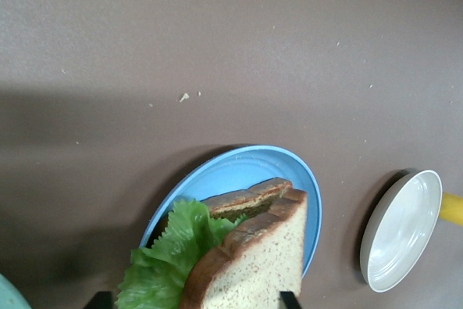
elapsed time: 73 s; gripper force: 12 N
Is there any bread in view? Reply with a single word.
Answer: Yes
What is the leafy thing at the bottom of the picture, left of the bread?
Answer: A lettuce leaf
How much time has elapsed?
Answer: The elapsed time is 73 seconds.
What's the left-right separation from the fingertips to the crinkled lettuce leaf @ (159,275)? A rough figure will do.
Answer: 3 centimetres left.
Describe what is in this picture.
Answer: A blue plate holding sliced bread and a green lettuce leaf sits on a brownish-grey surface. To the right is a shallow white object next to something yellow. A few small crumbs are scattered on the surface.
How far must the end effector move forward until its tips are level with the crinkled lettuce leaf @ (159,275)? A rough figure will do.
Answer: ~5 centimetres.
